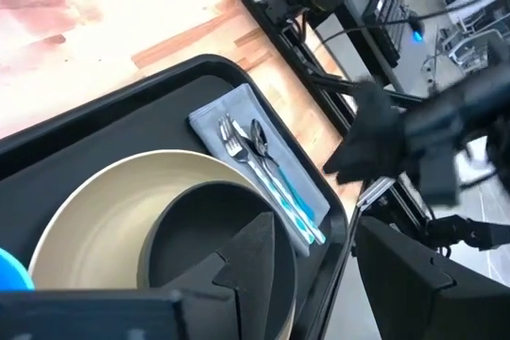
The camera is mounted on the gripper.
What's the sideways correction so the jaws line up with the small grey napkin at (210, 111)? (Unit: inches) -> 4.5 left
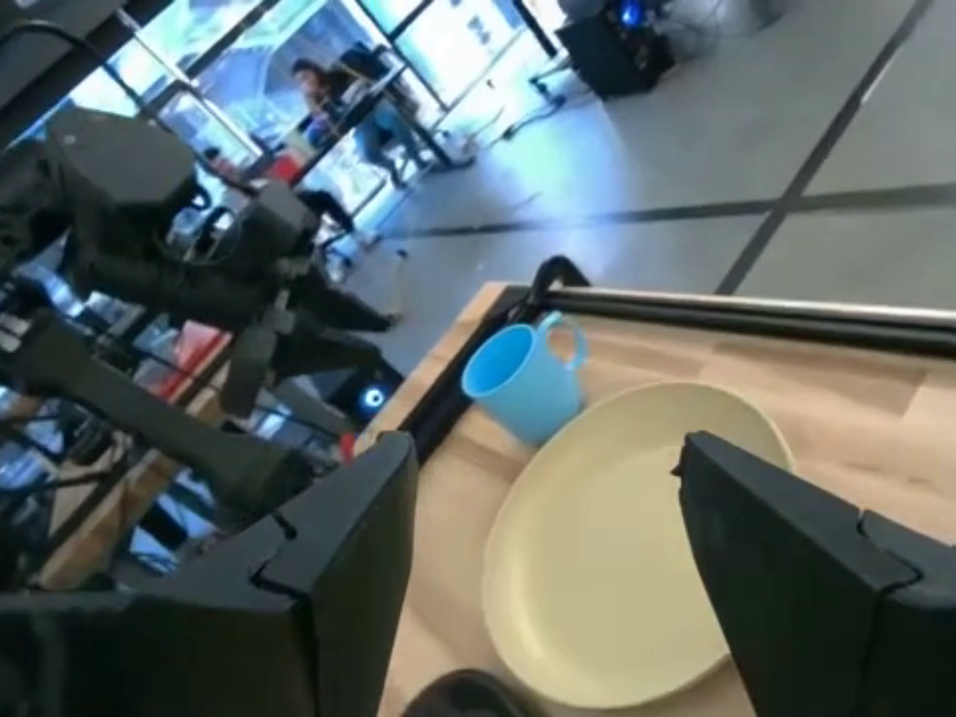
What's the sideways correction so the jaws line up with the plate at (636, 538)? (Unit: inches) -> 3.6 right
